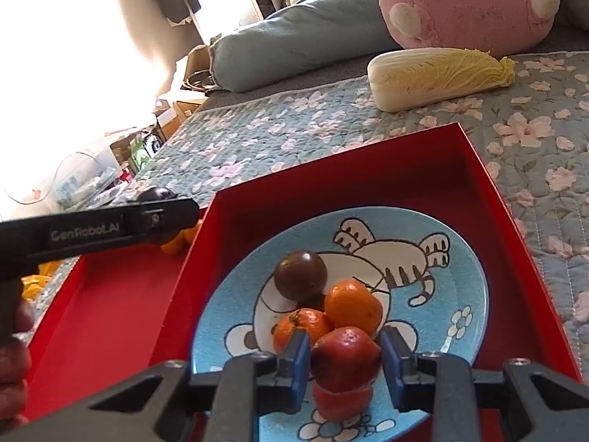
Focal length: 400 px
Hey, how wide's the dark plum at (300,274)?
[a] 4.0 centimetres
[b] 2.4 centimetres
a
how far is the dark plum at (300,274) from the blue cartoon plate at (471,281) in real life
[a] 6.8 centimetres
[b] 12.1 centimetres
b
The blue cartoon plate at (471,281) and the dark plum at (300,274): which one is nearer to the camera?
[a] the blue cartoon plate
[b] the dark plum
a
